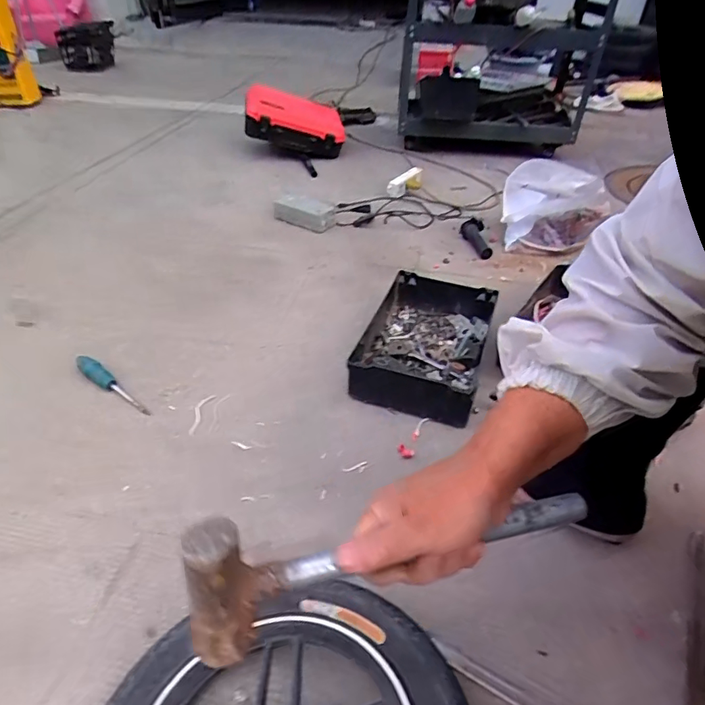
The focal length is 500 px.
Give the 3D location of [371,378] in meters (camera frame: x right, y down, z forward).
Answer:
(0.030, 0.042, 0.797)

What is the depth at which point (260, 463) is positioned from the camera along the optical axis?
74.3cm

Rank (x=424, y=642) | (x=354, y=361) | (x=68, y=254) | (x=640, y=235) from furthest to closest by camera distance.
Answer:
(x=68, y=254)
(x=354, y=361)
(x=424, y=642)
(x=640, y=235)

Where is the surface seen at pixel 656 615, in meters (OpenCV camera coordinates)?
(0.358, 0.310, 0.583)

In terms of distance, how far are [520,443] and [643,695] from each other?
0.401 meters

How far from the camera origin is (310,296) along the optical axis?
110.6 cm

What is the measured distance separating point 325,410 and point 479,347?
304 mm

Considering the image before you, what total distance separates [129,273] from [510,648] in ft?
3.349

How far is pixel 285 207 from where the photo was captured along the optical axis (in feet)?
4.242

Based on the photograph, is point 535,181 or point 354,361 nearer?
point 354,361

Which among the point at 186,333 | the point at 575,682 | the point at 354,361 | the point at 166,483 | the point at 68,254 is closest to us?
the point at 575,682

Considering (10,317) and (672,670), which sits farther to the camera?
(10,317)

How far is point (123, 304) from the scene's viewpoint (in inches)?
40.55

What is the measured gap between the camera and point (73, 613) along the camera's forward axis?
579 millimetres

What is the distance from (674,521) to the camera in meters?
0.682

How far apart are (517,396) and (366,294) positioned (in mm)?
773

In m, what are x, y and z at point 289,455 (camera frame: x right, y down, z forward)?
(-0.097, 0.157, 0.756)

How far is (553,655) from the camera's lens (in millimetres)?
554

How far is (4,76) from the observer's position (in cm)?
207.5

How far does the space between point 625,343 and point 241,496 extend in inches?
21.20

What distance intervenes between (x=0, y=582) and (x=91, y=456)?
0.637 feet

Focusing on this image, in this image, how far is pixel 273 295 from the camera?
108.9 centimetres

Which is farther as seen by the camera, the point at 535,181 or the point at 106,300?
the point at 535,181
